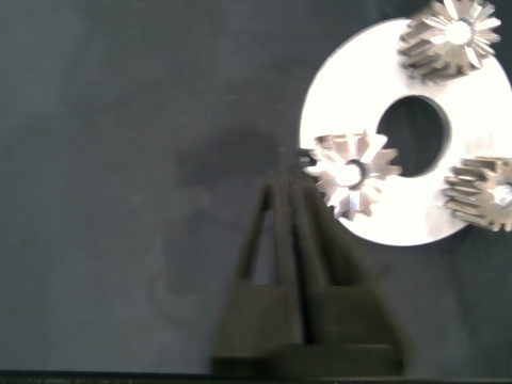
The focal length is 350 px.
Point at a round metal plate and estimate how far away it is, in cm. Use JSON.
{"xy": [364, 81], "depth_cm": 19.8}
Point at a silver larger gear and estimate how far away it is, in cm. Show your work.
Pixel: (492, 191)
Endpoints: (490, 228), (495, 158)
Apparent size = √((495 − 490)² + (228 − 158)²) = 70 px
Actual size ≈ 4.0 cm
Depth = focal length × actual size / apparent size = 350 × 4.0 / 70 = 20.0 cm
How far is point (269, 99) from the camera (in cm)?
20.7
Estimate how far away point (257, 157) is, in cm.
21.1
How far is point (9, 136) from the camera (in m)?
0.194
